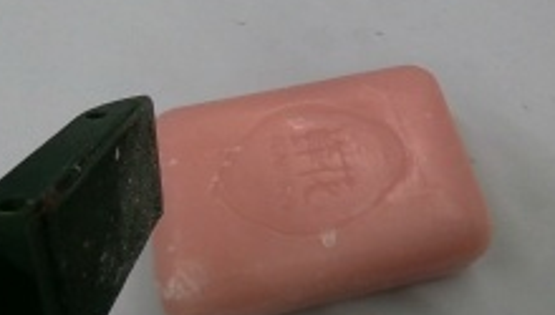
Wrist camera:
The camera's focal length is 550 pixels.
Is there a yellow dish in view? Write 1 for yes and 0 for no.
0

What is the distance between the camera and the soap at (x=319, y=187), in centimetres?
approximately 12.9 cm

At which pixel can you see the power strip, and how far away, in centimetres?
power strip not visible

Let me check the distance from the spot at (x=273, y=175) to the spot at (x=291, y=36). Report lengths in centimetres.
approximately 6.9 cm

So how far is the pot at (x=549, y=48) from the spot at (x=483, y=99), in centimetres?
no pot in view

